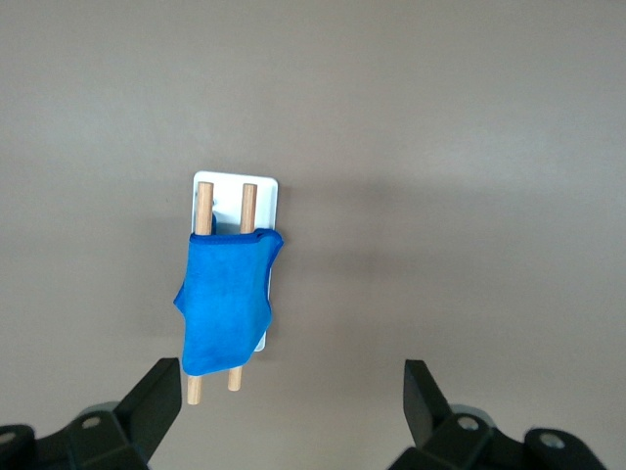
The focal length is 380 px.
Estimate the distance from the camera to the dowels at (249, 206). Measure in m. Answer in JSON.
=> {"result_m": 0.397}
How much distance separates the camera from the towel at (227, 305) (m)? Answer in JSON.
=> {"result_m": 0.401}
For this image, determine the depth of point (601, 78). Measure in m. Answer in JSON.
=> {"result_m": 0.520}
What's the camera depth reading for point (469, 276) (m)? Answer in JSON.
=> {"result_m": 0.555}
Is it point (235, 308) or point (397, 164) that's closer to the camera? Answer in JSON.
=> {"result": "point (235, 308)"}
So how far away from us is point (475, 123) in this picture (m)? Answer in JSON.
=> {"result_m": 0.513}
